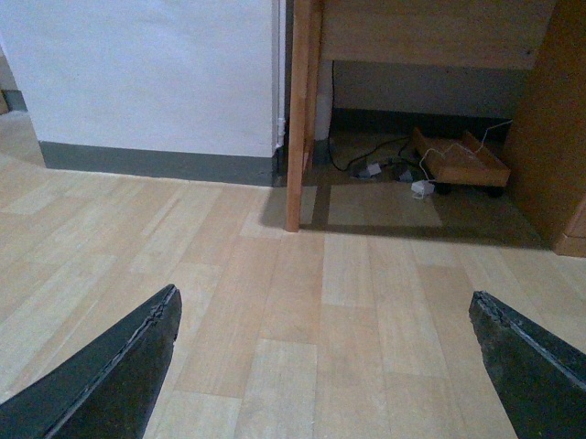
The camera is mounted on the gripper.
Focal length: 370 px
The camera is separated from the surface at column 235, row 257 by 951 mm.
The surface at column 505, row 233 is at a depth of 1086 mm.
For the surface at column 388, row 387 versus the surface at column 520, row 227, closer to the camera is the surface at column 388, row 387.
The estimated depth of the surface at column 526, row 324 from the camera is 83 mm.
